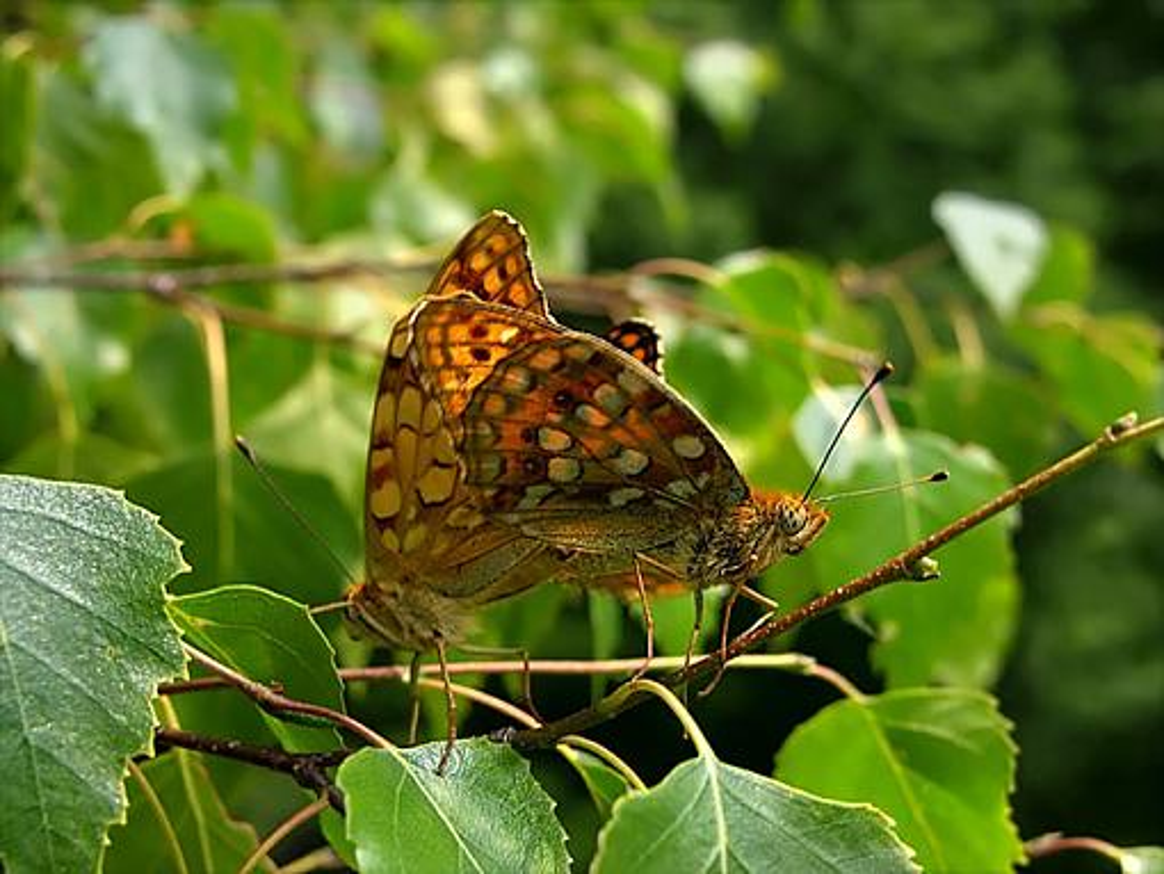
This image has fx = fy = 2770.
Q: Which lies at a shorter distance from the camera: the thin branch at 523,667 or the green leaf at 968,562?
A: the thin branch
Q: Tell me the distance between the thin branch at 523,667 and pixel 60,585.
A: 5.0 cm
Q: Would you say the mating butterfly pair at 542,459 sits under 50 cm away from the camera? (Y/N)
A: Y
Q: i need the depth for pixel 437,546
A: 27.2 cm
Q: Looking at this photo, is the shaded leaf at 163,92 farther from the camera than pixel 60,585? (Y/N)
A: Y
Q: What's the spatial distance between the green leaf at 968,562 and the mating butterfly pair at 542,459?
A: 9.1 cm
